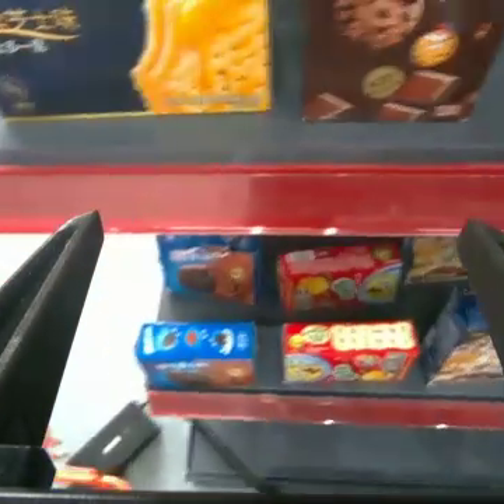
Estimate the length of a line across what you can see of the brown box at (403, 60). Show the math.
Actual size: about 9.0 cm
Edge pixels: (303, 60), (492, 60)
Apparent size = 492 - 303 = 189 px
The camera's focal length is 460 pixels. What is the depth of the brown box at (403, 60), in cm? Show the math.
Distance from the camera = focal length * actual size / apparent size = 460 * 9.0 / 189 = 21.9 cm
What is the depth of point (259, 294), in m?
0.667
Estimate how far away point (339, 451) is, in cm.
92.0
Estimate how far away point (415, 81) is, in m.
0.229
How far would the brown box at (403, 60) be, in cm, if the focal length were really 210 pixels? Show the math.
Distance from the camera = focal length * actual size / apparent size = 210 * 9.0 / 189 = 10.0 cm
